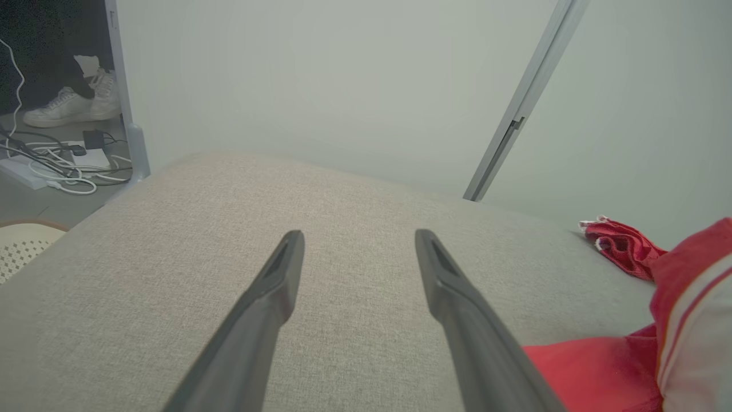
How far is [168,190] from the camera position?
1.191ft

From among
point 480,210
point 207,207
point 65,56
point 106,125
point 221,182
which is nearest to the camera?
point 207,207

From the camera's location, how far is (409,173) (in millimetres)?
820

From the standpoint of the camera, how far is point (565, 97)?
0.70 metres

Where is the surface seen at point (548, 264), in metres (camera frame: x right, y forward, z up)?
(0.254, 0.386, -0.088)

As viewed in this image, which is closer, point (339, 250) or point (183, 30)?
point (339, 250)

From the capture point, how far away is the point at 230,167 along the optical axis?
0.45 meters

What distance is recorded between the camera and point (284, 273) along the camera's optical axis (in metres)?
0.08

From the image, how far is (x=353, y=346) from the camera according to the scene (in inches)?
8.95

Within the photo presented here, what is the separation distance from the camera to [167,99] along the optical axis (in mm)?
729

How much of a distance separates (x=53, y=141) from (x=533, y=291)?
1659 mm

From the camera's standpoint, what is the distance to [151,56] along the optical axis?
0.67m

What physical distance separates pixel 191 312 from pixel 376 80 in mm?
632

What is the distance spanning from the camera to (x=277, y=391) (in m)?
0.19

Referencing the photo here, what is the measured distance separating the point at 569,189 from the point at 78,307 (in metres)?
1.05

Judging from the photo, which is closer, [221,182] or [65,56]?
[221,182]

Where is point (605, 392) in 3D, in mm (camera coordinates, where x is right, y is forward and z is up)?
(188, 210, -149)

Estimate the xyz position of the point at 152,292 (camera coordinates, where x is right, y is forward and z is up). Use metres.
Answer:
(-0.177, 0.233, -0.076)

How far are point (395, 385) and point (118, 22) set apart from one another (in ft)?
3.02

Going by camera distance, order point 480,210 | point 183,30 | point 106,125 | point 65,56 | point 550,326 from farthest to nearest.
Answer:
point 106,125 → point 65,56 → point 183,30 → point 480,210 → point 550,326

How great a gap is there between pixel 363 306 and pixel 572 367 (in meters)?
0.18

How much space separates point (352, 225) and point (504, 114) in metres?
0.59

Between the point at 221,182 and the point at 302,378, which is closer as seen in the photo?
the point at 302,378
